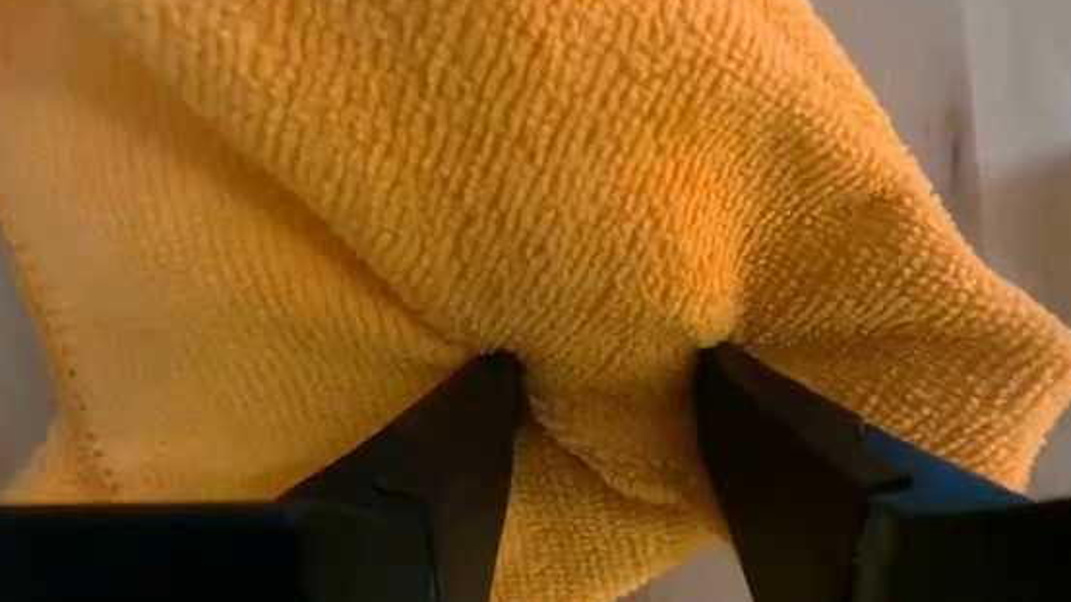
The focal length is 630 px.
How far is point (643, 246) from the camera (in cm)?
8.8
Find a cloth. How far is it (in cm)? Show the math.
Location: (599, 380)
Endpoints: (16, 263), (984, 263)
Size in pixels = 984 - 16 = 968 px
True size ≈ 14.3 cm
Distance = focal length · true size / size in pixels = 630 · 14.3 / 968 = 9.3 cm
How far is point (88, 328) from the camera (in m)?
0.093
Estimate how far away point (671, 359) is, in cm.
9.8
